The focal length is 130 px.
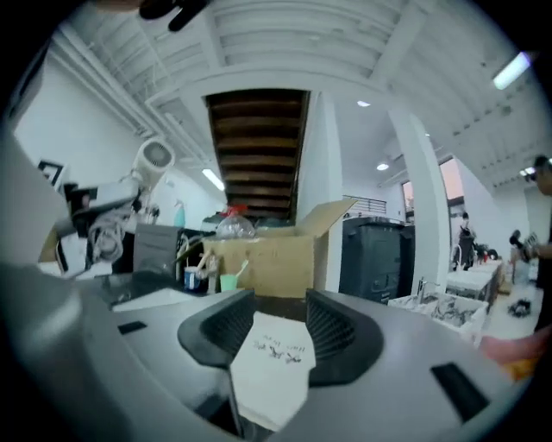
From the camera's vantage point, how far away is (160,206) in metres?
2.025

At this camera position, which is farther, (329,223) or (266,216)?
(266,216)

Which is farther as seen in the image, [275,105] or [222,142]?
[222,142]

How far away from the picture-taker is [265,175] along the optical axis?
2.048 m

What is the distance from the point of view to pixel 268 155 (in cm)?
184.4

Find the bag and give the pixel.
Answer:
(272, 363)

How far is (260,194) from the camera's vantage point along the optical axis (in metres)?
2.370

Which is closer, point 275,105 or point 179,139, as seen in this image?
point 275,105

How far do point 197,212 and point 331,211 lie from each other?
3.538 metres

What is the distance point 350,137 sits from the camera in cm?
279.7

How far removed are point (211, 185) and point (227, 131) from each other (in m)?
2.313

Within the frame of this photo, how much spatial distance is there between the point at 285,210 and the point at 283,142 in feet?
4.354

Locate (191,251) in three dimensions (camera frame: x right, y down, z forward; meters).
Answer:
(-0.493, 0.155, 0.657)

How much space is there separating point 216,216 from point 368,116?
11.685 feet

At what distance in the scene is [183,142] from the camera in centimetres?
171.4

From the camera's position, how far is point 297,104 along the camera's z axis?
3.986ft

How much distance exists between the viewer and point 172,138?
1.633 m

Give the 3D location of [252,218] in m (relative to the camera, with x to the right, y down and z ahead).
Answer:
(-0.541, -0.116, 2.683)
